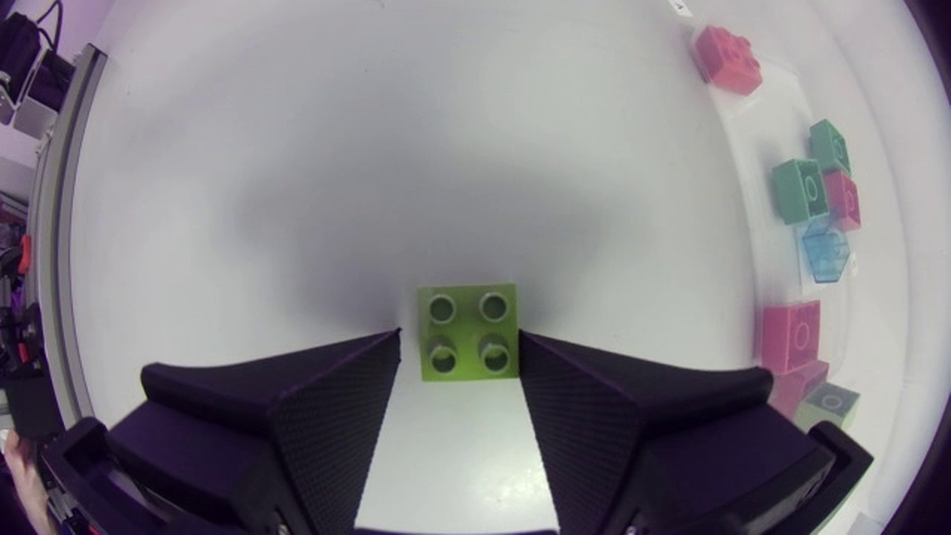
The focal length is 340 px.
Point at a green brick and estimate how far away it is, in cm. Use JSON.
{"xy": [467, 312], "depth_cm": 10.4}
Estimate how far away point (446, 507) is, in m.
0.114
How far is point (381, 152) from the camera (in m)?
0.131
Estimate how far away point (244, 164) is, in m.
0.132
